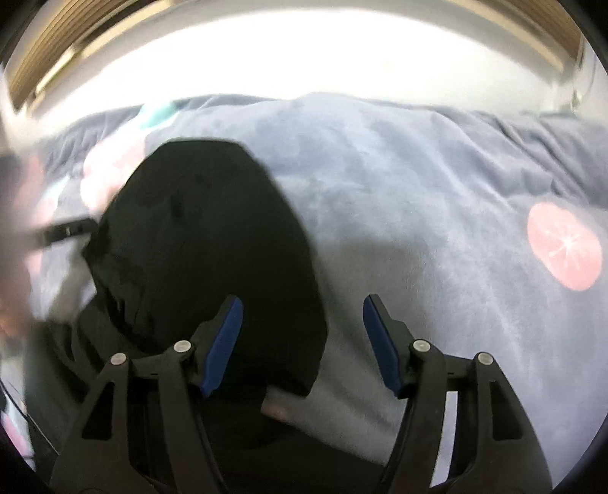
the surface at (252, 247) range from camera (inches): 6.7
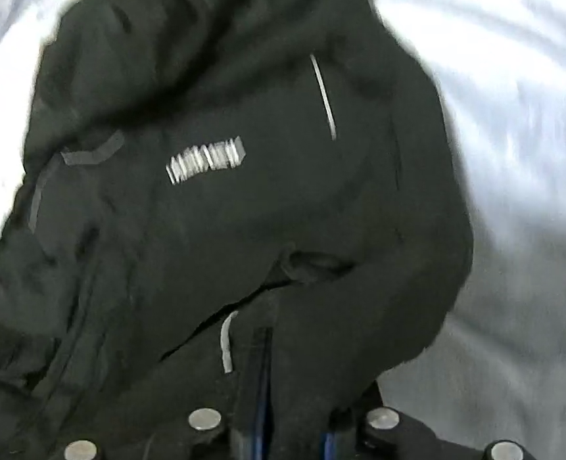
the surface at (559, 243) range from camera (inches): 7.1
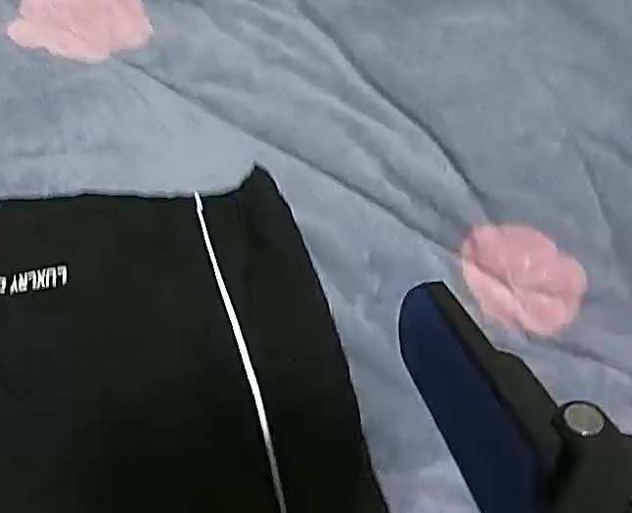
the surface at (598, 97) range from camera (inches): 17.9
